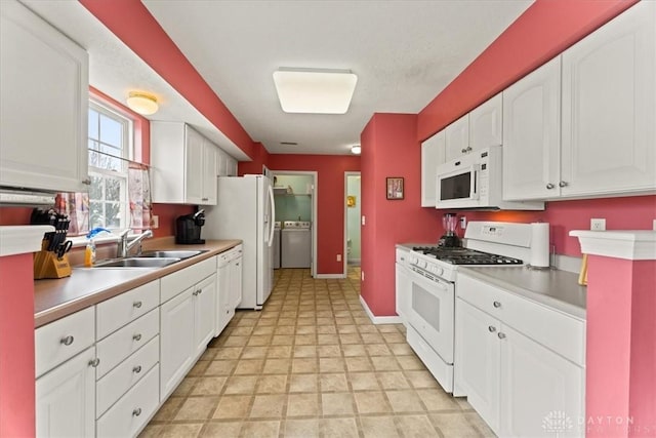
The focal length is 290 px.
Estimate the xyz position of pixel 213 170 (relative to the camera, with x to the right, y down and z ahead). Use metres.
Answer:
(-1.38, -0.58, 3.56)

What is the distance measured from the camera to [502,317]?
1.46m

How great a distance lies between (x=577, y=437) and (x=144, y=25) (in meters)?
2.72

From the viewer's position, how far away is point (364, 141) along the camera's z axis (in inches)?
158

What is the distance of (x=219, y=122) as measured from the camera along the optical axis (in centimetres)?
302

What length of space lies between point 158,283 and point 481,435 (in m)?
2.00

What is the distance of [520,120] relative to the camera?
5.90 ft

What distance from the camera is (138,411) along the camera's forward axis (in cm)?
153

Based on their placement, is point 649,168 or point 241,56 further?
point 241,56

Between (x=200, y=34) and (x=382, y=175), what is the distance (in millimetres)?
2163

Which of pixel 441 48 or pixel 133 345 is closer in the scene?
pixel 133 345

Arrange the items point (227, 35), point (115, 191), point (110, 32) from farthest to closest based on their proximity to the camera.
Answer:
point (115, 191) → point (227, 35) → point (110, 32)

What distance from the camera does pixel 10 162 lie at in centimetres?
113

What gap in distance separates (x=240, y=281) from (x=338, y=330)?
1.32 m

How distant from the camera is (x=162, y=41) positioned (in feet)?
6.00

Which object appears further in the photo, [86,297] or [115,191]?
[115,191]

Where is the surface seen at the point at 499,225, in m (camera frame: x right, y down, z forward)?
(1.32, 0.05, 2.26)

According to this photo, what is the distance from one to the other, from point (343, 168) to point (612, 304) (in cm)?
503

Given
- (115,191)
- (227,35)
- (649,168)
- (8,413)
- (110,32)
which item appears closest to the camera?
(8,413)

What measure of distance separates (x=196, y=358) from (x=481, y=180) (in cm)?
252

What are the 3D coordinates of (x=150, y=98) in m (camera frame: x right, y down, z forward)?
(-1.28, -0.87, 2.12)

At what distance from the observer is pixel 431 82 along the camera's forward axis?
2574 mm

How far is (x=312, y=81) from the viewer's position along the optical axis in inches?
89.5
